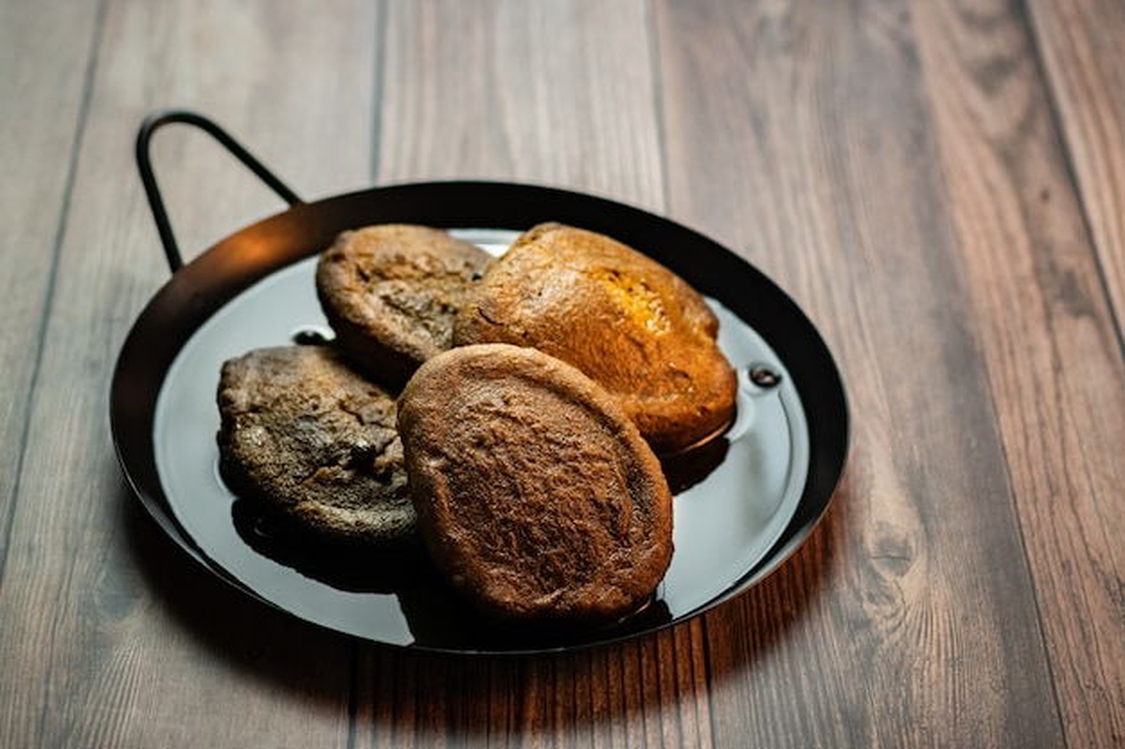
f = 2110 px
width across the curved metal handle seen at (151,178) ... 4.9cm
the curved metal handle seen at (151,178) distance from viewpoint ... 66.2cm
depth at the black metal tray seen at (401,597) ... 59.8cm
